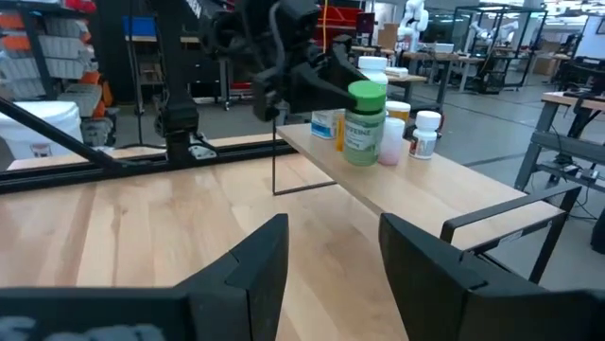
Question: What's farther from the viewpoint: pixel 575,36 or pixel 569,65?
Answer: Pixel 575,36.

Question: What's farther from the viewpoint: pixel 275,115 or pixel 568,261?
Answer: Pixel 568,261.

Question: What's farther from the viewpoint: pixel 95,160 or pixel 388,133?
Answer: Pixel 95,160.

